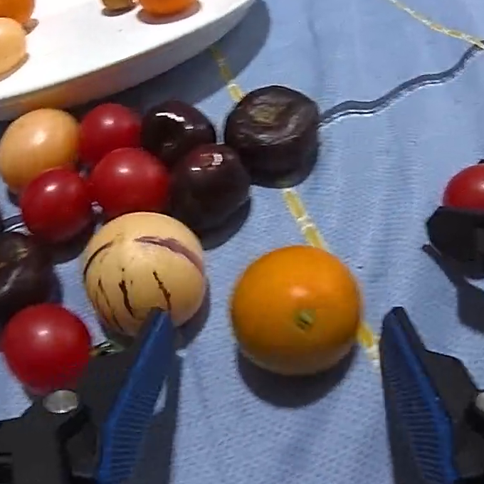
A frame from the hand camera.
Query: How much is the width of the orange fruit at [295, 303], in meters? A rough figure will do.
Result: Around 0.03 meters, I'd say.
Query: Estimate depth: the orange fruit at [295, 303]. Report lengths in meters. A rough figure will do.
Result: It's 0.11 meters away.
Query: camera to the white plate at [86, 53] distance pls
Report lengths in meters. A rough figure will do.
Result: Estimated at 0.25 meters.
